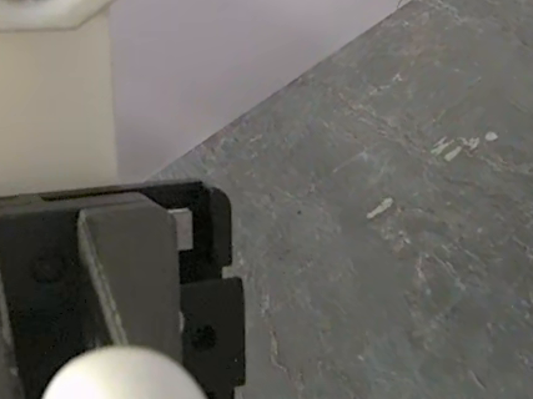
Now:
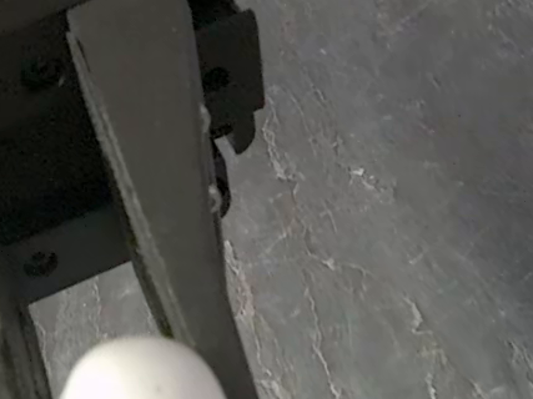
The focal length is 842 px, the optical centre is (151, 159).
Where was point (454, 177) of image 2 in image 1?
out of view
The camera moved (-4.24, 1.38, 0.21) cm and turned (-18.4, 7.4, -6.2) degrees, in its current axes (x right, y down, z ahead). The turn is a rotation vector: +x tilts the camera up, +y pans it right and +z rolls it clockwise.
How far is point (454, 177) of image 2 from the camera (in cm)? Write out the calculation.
In image 1: out of view, so can't triangulate
Estimated depth ~ 36.0 cm
